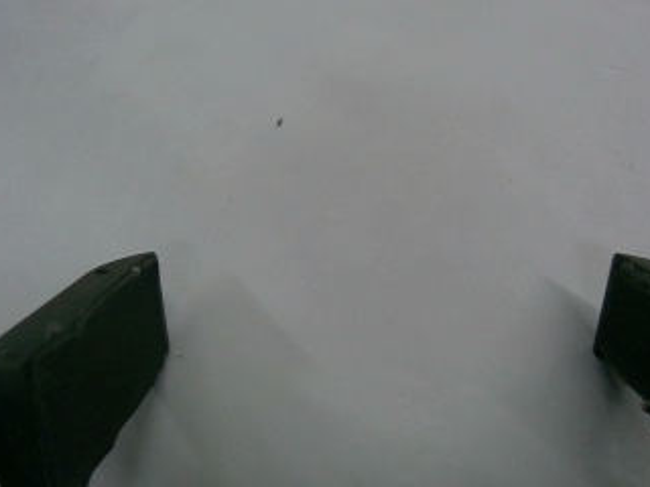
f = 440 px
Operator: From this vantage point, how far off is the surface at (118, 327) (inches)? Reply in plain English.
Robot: The estimated depth of the surface at (118, 327) from the camera is 2.8in.
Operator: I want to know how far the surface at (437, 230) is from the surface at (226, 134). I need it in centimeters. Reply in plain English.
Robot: Straight-line distance, the surface at (437, 230) to the surface at (226, 134): 6.3cm.
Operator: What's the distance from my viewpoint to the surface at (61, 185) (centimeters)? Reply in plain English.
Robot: The camera is separated from the surface at (61, 185) by 11.8cm.
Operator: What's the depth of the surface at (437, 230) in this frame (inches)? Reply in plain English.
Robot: From the lens, the surface at (437, 230) is about 4.2in away.
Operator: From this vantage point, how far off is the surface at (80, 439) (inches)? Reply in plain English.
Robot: From the lens, the surface at (80, 439) is about 2.4in away.
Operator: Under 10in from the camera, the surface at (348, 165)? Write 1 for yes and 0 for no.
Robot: 1
